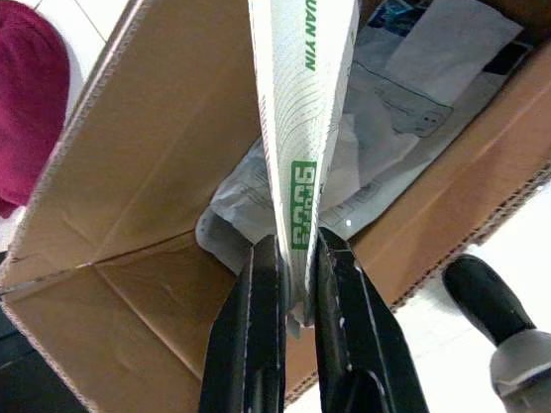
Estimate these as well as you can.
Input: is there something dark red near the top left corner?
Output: yes, a dark red fabric-like thing
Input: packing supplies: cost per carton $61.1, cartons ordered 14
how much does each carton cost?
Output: each carton costs $61.1.
Input: Report the depth value at the white paper wrapper located at (302, 114).
Output: 77 millimeters
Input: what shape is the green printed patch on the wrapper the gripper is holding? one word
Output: rectangle
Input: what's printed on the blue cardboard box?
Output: the cardboard box is brown, not blue
